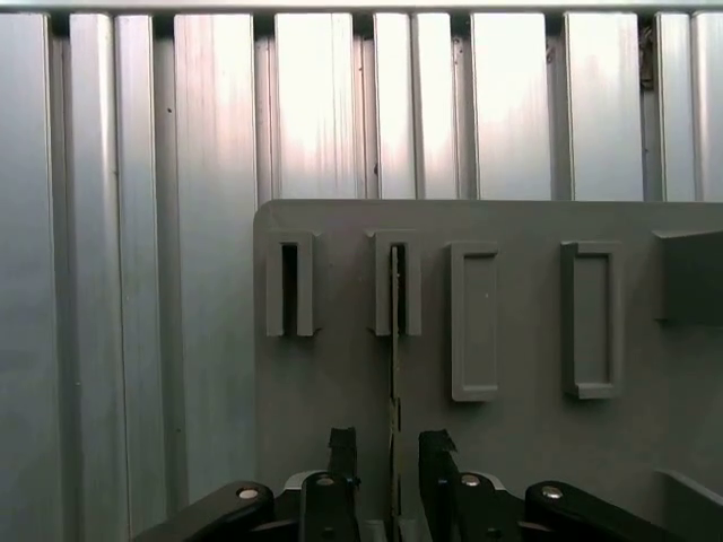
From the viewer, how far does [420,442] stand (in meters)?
0.15

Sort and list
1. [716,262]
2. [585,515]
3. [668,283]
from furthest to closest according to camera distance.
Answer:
[668,283], [716,262], [585,515]

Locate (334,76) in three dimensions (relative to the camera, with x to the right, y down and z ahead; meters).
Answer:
(-0.010, -0.081, 0.179)

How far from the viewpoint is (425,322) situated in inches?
6.71

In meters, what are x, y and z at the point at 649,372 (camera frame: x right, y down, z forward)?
(0.115, 0.038, 0.176)

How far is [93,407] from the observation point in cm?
17.4

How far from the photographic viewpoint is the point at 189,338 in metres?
0.17

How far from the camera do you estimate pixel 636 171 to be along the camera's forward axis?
0.18 meters

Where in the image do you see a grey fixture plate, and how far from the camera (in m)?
(340, 374), 0.170 m

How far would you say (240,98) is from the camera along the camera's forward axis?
0.18m

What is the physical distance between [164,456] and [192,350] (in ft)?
0.14

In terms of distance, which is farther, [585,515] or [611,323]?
[611,323]

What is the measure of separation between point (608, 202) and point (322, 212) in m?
0.11

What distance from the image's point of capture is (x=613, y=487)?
0.576 feet

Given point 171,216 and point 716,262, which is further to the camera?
point 171,216

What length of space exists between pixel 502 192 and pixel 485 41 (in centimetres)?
6.3

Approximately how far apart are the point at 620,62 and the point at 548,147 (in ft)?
0.16

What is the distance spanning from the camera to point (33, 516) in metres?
0.17
